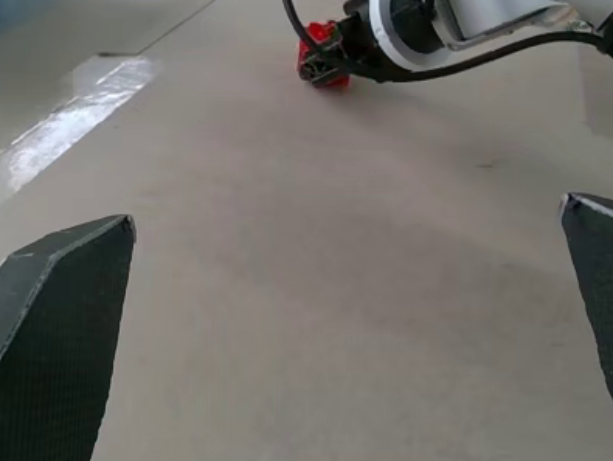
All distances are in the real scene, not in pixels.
Query: Can you estimate how far the spot at (309, 458) is from the spot at (83, 73)?
Result: about 31 cm
Query: How far is the spot at (433, 422) from where the picture was taken?
Result: about 23 cm
Query: So how far away from us is the spot at (70, 201) in this picture?
Result: about 31 cm
Query: Range to the spot at (11, 132)?
Result: about 35 cm
Query: Which is nearer to us in this shot, the spot at (309, 458) or the spot at (13, 38)?
Result: the spot at (309, 458)
Query: Between the spot at (70, 201) and the spot at (205, 312), what's the distance?
Result: about 10 cm
Query: Depth of the spot at (83, 73) from the viewer?
Result: about 41 cm
